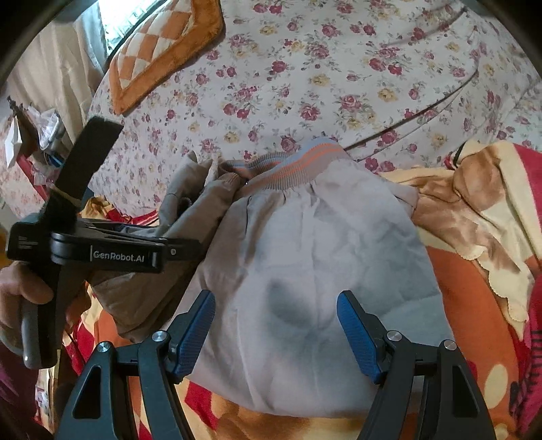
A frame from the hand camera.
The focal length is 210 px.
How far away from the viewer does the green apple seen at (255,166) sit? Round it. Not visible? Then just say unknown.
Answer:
unknown
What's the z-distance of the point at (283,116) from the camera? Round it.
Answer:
28 cm
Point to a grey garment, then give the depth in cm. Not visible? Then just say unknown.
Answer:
(315,271), 16 cm
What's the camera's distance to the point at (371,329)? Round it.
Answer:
8 cm
